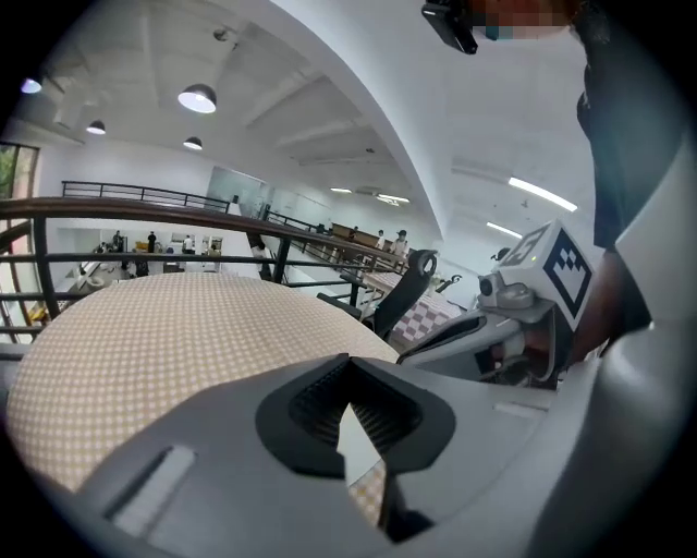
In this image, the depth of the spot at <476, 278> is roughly 18 feet.
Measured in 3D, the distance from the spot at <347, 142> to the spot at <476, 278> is 21 feet.
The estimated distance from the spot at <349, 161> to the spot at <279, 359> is 21 feet.
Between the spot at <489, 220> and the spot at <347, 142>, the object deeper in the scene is the spot at <489, 220>.
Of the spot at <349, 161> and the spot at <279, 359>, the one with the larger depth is the spot at <349, 161>.
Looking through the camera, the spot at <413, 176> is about 7 feet away.
